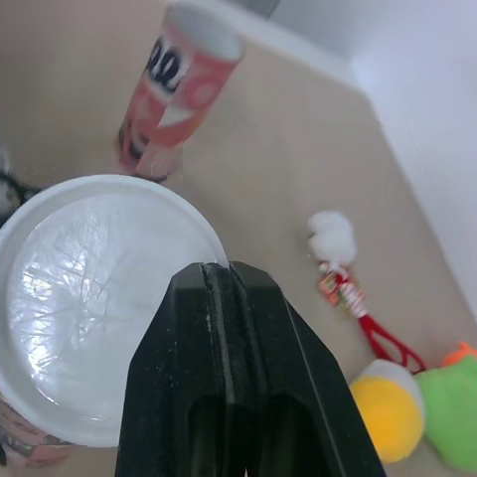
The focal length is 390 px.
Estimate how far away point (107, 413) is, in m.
0.105
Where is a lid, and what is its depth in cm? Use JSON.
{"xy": [81, 262], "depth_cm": 10.9}
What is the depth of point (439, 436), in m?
0.347
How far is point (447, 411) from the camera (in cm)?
34.5
